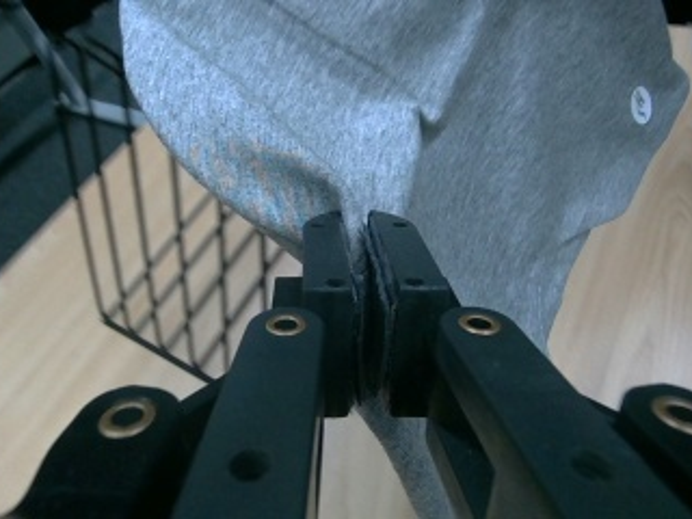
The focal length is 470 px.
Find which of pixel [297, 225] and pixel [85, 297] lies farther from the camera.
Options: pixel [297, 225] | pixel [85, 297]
pixel [85, 297]
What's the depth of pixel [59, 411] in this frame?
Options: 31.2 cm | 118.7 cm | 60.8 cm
31.2 cm
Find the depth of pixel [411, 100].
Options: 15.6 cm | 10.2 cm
15.6 cm
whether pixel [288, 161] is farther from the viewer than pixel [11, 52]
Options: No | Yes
No
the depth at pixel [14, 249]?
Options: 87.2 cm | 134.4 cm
134.4 cm
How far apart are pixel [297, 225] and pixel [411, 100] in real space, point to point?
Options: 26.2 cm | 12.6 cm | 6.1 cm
6.1 cm
